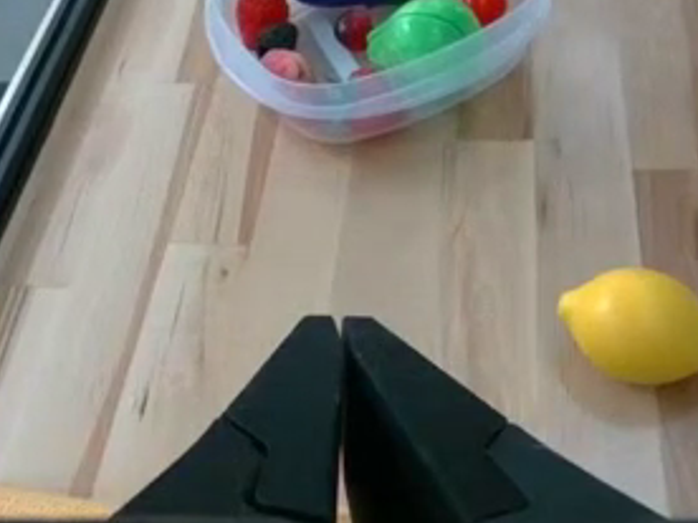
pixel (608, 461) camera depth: 32 centimetres
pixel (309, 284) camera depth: 38 centimetres
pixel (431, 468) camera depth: 7 centimetres
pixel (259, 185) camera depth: 42 centimetres
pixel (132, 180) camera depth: 44 centimetres
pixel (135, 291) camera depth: 40 centimetres
